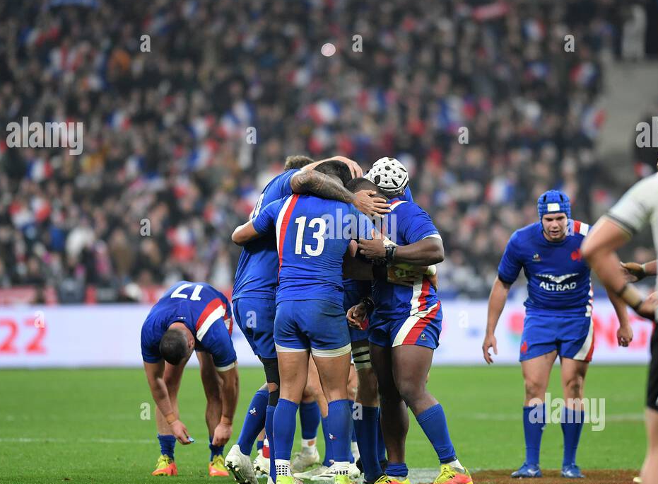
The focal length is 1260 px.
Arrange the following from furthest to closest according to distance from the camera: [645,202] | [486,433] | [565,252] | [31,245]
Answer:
[31,245] → [486,433] → [565,252] → [645,202]

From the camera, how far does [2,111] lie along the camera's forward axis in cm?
2819

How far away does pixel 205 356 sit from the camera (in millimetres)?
10529

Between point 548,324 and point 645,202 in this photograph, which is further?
point 548,324

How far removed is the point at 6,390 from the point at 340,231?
11.0 meters

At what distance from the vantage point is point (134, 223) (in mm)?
25513

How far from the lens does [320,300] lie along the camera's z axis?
8702 mm

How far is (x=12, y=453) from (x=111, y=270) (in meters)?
13.3

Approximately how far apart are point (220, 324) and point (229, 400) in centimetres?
61

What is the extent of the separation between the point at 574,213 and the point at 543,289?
52.2 ft

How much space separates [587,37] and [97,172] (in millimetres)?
12172

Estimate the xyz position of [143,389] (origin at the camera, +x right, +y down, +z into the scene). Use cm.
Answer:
(-278, 220, 1887)

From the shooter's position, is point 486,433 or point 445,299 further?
point 445,299

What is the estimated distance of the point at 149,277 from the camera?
78.8 ft

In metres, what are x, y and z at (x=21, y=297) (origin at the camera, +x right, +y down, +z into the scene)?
(-5.41, 0.98, 22.28)

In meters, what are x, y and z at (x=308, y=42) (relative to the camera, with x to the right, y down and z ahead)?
(-0.49, -4.82, 30.49)

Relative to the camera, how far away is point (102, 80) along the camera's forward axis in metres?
29.5

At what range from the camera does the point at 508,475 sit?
10.3m

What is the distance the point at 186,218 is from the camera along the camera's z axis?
26.5 metres

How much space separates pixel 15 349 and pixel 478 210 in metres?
9.89

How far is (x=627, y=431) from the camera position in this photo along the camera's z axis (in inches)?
558

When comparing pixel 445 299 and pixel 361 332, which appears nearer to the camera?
pixel 361 332

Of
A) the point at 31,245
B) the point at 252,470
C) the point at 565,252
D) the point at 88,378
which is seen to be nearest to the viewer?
the point at 252,470
